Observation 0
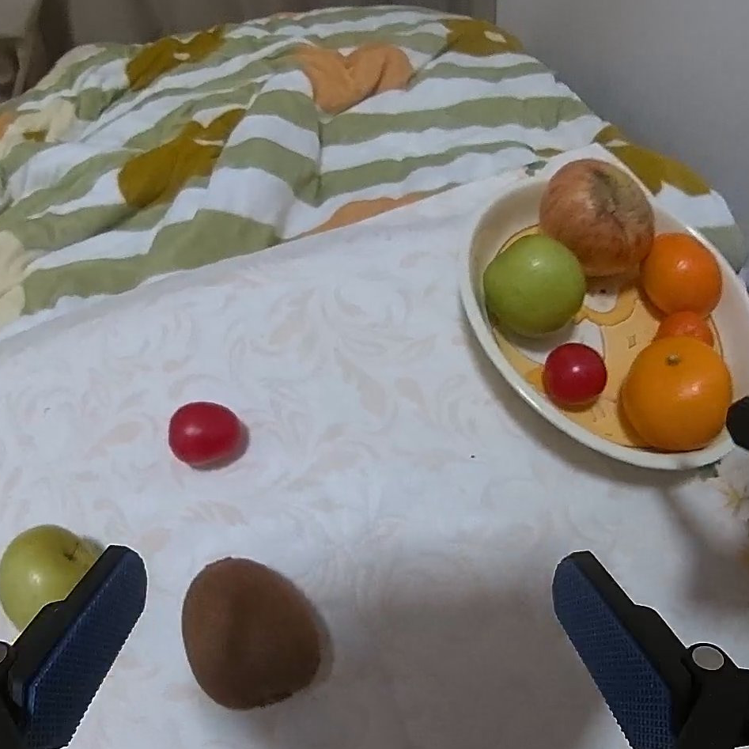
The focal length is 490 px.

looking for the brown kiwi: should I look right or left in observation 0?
left
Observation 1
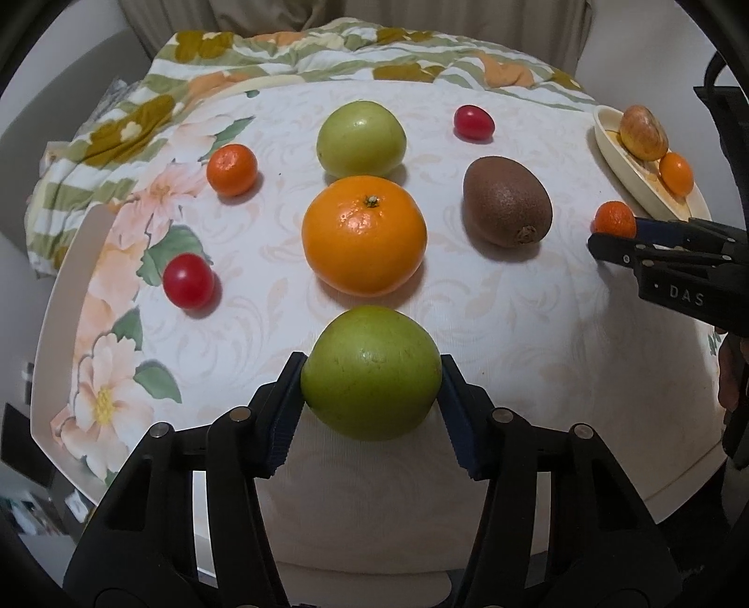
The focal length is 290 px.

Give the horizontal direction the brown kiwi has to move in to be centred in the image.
left
